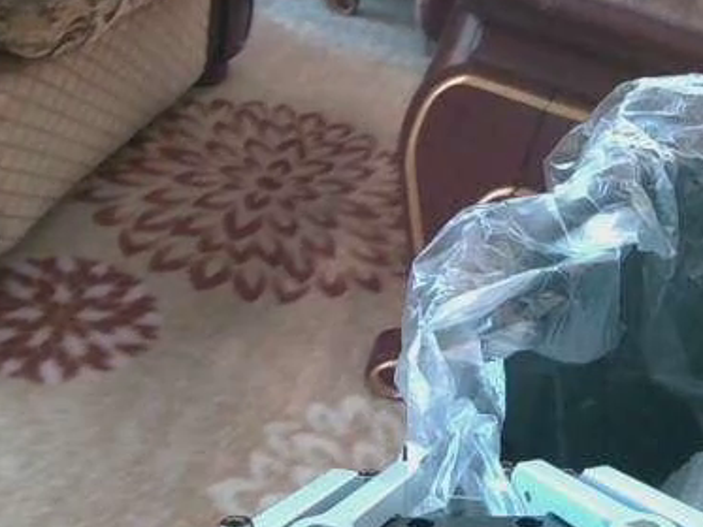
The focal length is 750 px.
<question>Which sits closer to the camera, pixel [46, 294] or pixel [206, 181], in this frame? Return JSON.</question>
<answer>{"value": "pixel [46, 294]"}</answer>
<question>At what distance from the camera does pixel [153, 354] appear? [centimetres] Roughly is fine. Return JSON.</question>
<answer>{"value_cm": 86}</answer>
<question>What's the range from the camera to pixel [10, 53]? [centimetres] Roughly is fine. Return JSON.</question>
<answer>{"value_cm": 78}</answer>
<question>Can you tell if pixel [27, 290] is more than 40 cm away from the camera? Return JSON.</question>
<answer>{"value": true}</answer>
